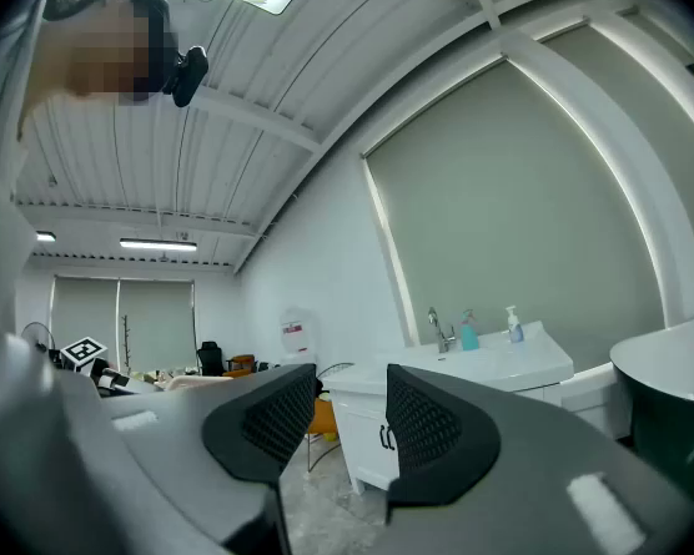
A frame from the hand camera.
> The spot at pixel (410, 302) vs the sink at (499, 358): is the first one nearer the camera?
Nope
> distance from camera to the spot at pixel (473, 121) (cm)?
93 centimetres
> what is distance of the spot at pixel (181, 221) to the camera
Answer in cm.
215 centimetres
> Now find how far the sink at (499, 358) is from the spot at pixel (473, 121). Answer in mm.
1467 millimetres
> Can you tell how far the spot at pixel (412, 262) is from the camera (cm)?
129 centimetres
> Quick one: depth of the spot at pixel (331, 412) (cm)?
99 centimetres
